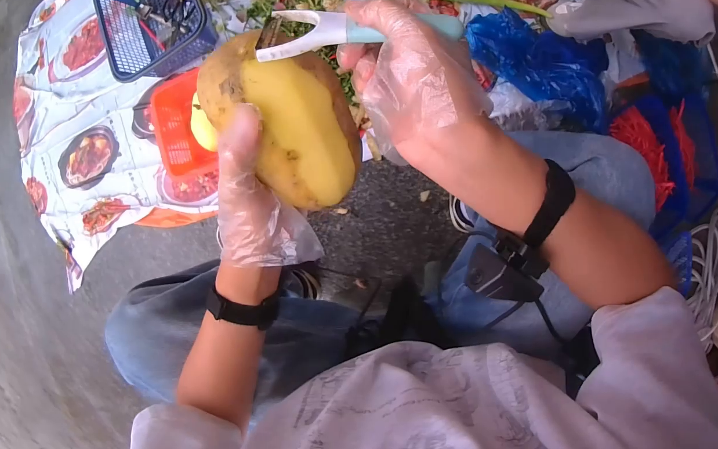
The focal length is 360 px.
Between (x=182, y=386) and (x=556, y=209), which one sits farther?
(x=182, y=386)

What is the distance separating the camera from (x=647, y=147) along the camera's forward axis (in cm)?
65.5

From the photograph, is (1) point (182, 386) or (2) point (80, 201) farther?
(2) point (80, 201)

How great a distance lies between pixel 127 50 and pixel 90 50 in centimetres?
23.8

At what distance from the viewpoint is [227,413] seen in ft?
1.017

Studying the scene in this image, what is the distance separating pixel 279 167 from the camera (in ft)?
0.826

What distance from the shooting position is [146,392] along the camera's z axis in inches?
13.16

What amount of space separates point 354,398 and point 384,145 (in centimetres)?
21.8

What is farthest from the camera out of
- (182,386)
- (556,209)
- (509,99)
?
(509,99)

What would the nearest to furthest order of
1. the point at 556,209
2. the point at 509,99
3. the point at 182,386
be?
the point at 556,209
the point at 182,386
the point at 509,99

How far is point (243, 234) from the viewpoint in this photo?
0.886ft

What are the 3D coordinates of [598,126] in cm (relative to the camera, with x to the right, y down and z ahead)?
(53.1, -21.3, 63.7)

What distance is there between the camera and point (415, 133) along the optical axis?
0.667ft

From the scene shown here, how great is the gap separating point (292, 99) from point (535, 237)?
190 millimetres

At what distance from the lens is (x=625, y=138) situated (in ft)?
2.213

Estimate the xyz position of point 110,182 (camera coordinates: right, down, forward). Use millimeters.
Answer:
(-641, -109, 761)

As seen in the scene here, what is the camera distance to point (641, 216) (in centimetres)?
26.8

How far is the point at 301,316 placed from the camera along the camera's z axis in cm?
48.6

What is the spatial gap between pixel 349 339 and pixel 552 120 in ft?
2.235

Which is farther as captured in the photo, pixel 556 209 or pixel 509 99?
pixel 509 99

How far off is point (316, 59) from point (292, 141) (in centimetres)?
6.2

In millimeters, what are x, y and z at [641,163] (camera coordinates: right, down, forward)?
(285, -60, 270)

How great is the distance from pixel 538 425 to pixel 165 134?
76.8 centimetres
